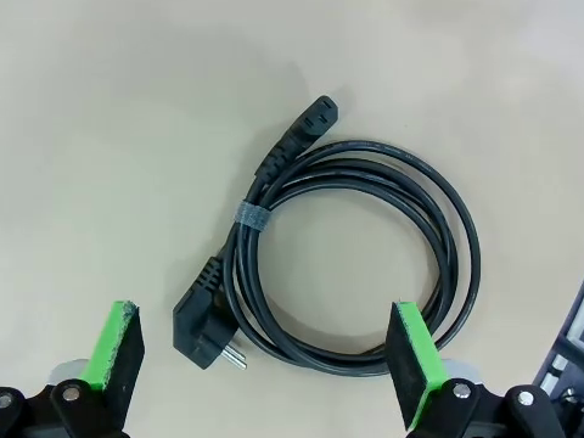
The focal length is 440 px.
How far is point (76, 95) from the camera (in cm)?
26.7
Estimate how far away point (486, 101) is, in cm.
25.7
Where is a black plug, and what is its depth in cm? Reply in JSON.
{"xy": [318, 118], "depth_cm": 22.1}
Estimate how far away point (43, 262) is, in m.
0.277
